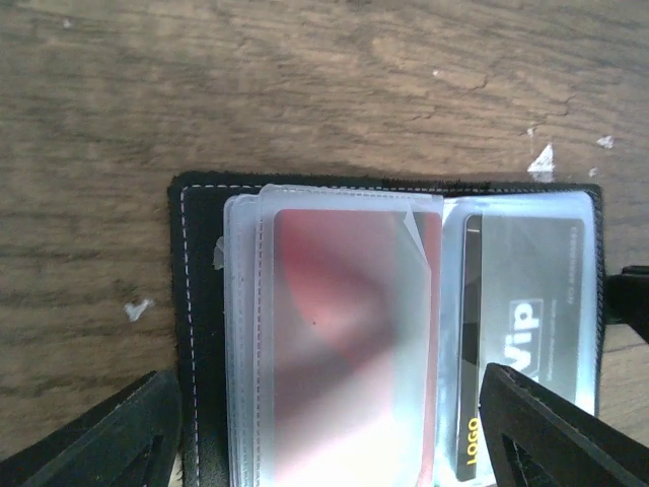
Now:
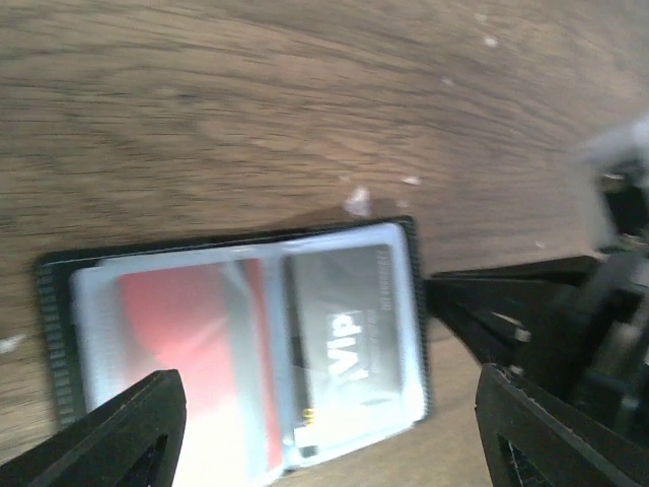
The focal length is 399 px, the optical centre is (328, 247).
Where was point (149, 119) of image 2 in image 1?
[312, 28]
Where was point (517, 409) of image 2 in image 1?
on the gripper
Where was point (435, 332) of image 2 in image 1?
[611, 341]
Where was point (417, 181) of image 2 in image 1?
[611, 143]
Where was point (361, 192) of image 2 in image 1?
[547, 151]
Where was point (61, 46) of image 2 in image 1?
out of view
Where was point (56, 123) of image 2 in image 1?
[203, 22]
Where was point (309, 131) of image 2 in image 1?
[495, 64]
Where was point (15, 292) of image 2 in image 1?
[145, 244]
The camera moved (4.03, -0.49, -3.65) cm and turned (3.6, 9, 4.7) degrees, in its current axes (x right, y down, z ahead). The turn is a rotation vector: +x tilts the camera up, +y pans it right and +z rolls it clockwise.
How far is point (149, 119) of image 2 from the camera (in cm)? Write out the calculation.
Same point in image 1: (312, 28)
Lens distortion: small
With the camera's turn undone = (312, 28) rotated by (-3.6, -9, -4.7) degrees = (233, 60)
Shift in x = 233 - 149 = 84 px
Pixels from centre = 233 - 328 = -95 px
Depth = (focal length * move right - pixels from centre * move ahead) / shift = (399 * 4.03 - (-95) * (-3.65)) / 84 = (1607.97 - 346.75) / 84 = 1261.22 / 84 = 15.0 cm
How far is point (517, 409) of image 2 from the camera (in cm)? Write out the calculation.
Same point in image 1: it moves with the camera, so can't triangulate
Depth by eye ~ 7.6 cm
